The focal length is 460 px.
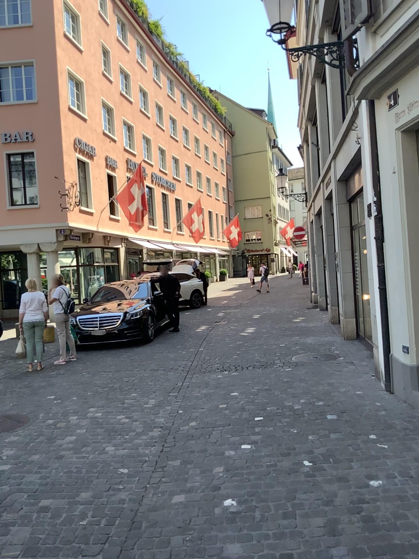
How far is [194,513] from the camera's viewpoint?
2984 mm

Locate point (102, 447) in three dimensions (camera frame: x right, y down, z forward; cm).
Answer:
(-97, 153, 419)

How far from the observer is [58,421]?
4938 mm

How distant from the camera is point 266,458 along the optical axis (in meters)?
3.68

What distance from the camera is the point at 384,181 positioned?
4883mm

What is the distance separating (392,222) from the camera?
4.68 metres

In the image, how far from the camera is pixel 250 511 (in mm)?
2941

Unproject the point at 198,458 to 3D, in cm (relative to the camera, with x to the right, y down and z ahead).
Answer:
(-10, 148, 380)

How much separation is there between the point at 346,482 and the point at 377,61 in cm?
376

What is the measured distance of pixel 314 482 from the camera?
321 centimetres

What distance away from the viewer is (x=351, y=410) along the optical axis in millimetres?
4633

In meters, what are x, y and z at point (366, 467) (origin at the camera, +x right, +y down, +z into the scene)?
(1.13, 1.37, 3.37)

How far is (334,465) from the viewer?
3.45 meters

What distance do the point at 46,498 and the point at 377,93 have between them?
15.7 ft
